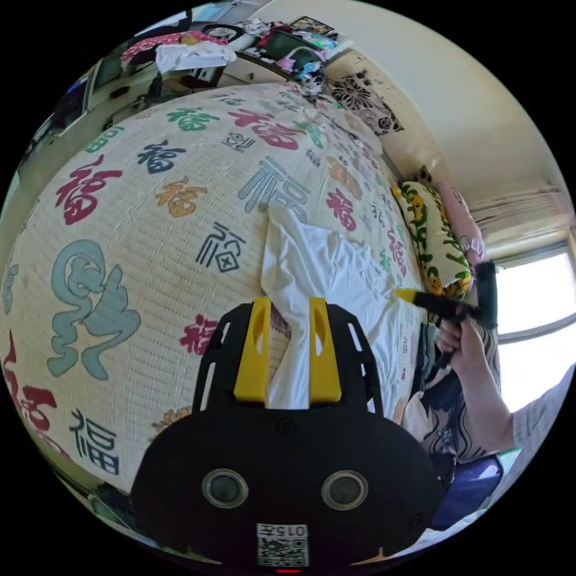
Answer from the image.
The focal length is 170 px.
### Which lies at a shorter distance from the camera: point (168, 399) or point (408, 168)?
point (168, 399)

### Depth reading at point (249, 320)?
3.8 inches

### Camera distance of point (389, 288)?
16.6 inches

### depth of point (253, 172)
8.7 inches

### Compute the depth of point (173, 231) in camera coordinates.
5.9 inches

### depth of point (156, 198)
5.5 inches

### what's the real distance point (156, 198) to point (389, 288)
20.7 inches

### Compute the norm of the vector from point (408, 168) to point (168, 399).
73.3 inches

